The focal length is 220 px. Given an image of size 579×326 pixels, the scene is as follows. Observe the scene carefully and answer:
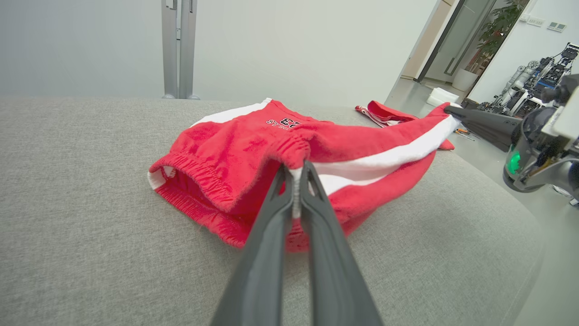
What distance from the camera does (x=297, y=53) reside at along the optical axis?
0.748 metres

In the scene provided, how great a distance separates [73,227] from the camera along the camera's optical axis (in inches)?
6.13

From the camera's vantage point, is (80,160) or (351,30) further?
(351,30)

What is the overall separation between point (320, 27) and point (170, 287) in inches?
31.63

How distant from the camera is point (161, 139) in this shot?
0.260m

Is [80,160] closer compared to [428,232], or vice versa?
[80,160]

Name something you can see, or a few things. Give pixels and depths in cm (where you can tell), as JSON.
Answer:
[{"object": "bare pale wall", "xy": [293, 45], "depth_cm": 72.6}, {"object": "potted plant", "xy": [500, 27]}]

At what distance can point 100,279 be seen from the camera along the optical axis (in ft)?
0.450

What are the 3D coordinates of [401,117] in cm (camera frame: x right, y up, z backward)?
(25.1, 8.5, -48.7)

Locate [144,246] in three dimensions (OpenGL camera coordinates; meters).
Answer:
(-0.107, -0.067, -0.160)

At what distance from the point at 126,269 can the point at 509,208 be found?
0.551 meters

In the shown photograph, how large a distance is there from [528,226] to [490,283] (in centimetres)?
20.3

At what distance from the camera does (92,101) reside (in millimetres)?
299

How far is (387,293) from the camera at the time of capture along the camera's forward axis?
19.1 cm

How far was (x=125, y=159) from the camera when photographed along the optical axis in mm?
220

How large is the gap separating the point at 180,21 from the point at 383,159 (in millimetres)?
625

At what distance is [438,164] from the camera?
1.416 feet

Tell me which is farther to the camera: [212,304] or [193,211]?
[193,211]
